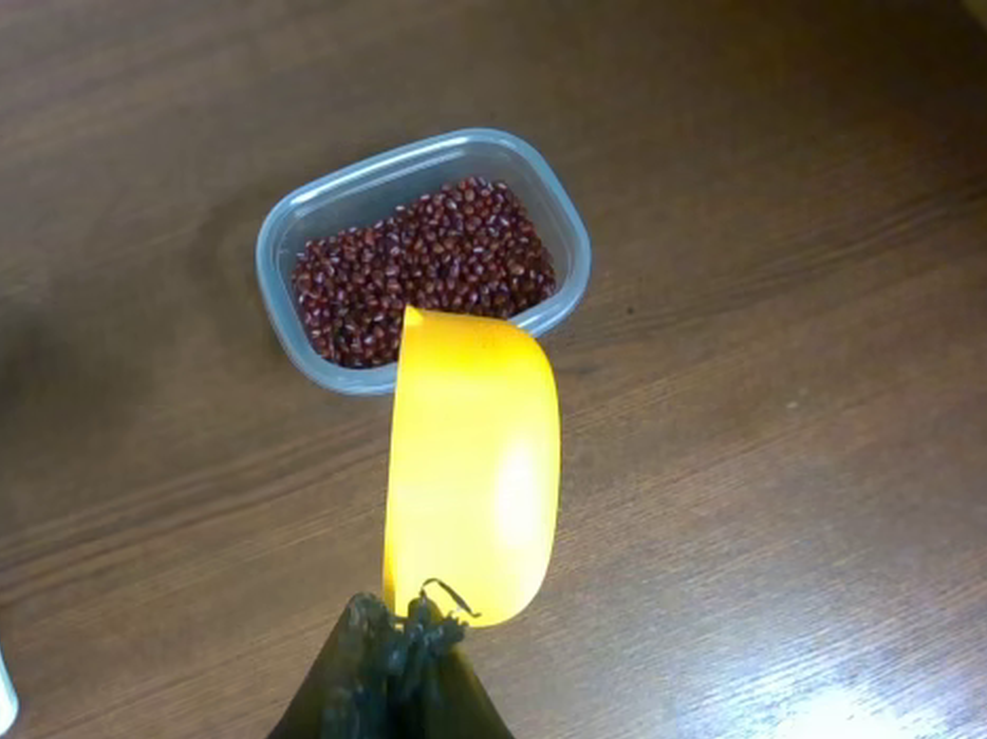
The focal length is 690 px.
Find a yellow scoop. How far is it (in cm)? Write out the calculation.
Position in the image: (474, 471)
Opposite edges: (464, 597), (486, 320)
Apparent size = √((486 − 464)² + (597 − 320)²) = 278 px
True size ≈ 4.4 cm
Depth = focal length × true size ÷ apparent size = 690 × 4.4 ÷ 278 = 10.9 cm
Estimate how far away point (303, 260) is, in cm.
37.0
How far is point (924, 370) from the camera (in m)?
0.40
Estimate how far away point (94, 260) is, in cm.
42.4
